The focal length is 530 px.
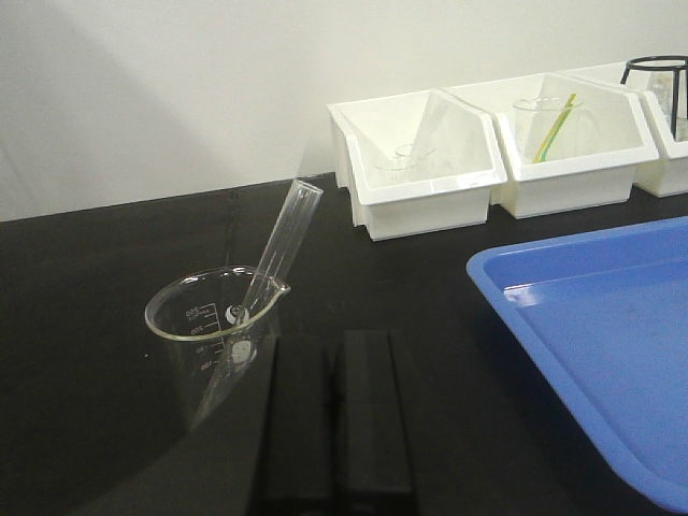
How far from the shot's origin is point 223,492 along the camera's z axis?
0.210 ft

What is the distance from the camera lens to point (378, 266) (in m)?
0.523

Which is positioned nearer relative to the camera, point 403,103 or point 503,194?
point 503,194

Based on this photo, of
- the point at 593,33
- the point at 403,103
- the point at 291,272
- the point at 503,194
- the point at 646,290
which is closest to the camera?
the point at 646,290

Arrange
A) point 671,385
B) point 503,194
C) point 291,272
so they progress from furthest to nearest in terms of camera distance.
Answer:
point 503,194 > point 291,272 > point 671,385

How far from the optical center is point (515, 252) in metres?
0.451

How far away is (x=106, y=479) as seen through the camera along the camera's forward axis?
32.3cm

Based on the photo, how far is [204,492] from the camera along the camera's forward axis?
64 millimetres

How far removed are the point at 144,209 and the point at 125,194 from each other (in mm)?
55

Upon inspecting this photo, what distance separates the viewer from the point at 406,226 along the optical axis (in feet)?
1.863

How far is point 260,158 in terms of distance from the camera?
792mm

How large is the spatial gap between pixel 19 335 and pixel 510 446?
1.401 feet

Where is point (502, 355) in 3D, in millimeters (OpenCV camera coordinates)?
(120, 83, 380)

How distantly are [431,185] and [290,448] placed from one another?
475mm

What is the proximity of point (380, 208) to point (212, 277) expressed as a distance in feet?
0.819

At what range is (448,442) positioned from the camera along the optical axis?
0.079m

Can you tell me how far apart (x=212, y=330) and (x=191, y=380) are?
5.8cm

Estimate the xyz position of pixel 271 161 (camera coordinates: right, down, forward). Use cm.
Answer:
(-9.4, -11.5, 79.7)

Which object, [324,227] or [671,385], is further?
[324,227]

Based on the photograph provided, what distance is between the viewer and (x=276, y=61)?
29.09 inches

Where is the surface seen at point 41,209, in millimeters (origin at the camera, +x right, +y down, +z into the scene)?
(-429, -43, 781)

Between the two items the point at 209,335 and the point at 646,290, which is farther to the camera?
the point at 646,290

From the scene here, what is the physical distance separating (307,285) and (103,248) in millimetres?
291
